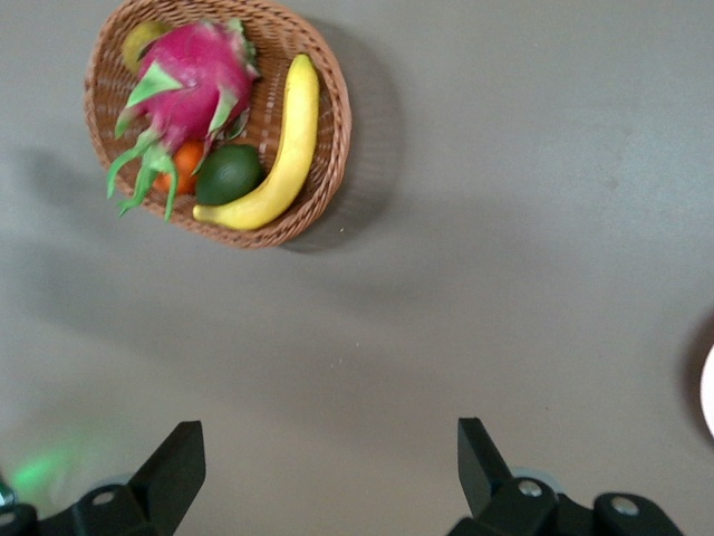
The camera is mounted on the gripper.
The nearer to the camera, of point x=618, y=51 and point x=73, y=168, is point x=618, y=51.
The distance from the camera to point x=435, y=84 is 42.7 centimetres.
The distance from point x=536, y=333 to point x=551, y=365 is 3.6 centimetres.
